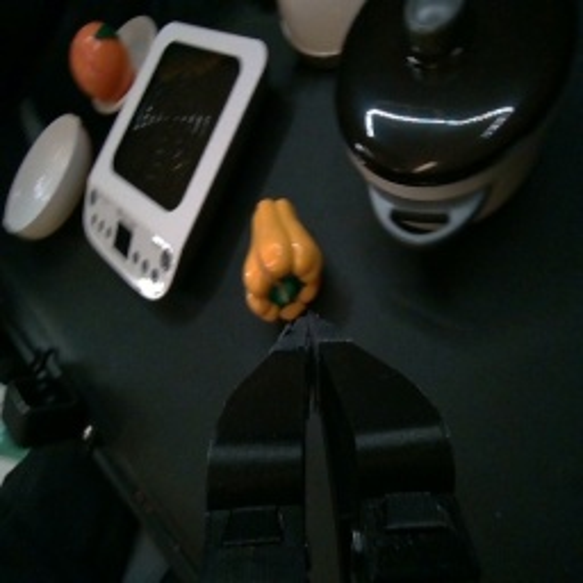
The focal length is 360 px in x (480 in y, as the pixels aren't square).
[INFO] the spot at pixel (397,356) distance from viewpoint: 21.8 cm
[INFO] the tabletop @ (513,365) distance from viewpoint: 18.9 cm
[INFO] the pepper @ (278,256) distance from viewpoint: 21.7 cm
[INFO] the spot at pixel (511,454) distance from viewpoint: 18.0 cm
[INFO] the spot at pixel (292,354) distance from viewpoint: 10.8 cm
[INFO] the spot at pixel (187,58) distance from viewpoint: 32.8 cm
